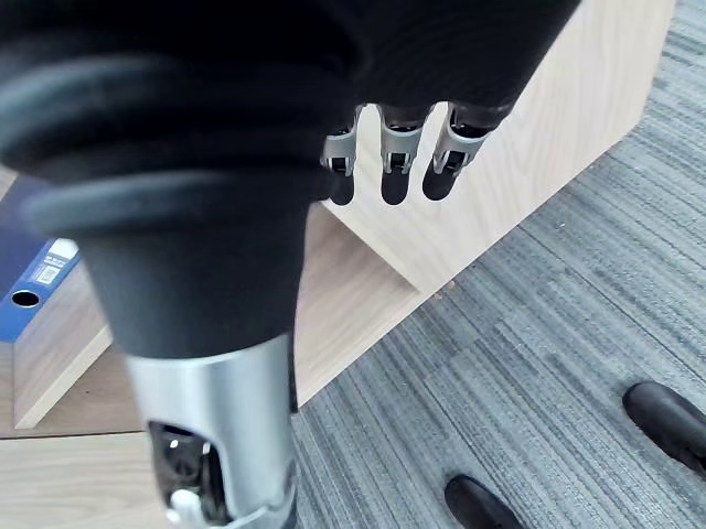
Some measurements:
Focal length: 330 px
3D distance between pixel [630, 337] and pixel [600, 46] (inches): 15.6
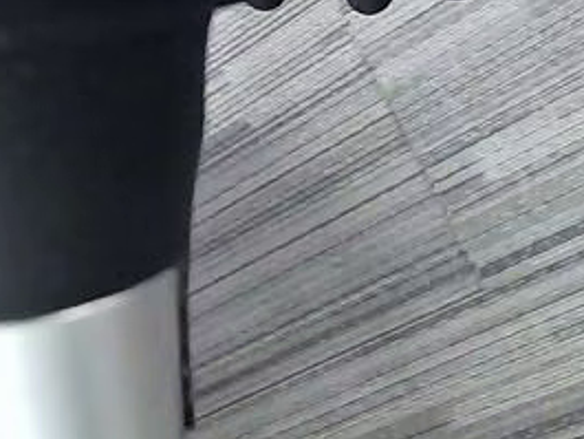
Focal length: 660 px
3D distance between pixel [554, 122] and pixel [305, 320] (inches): 11.3
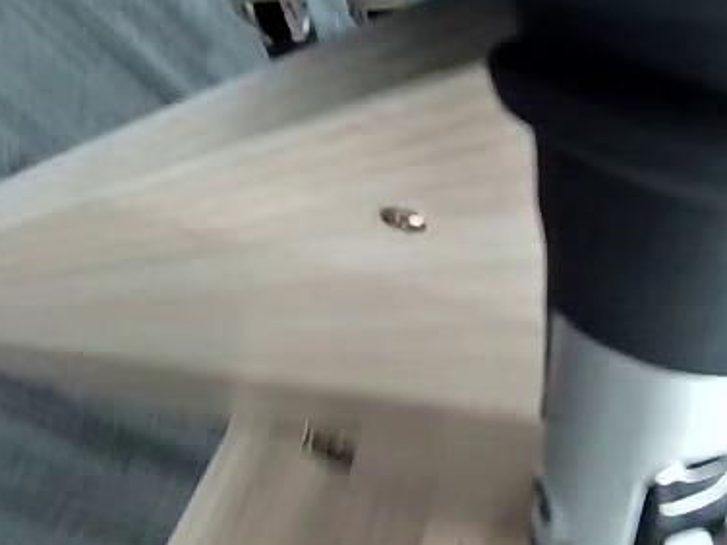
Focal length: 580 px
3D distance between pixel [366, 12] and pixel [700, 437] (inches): 4.6
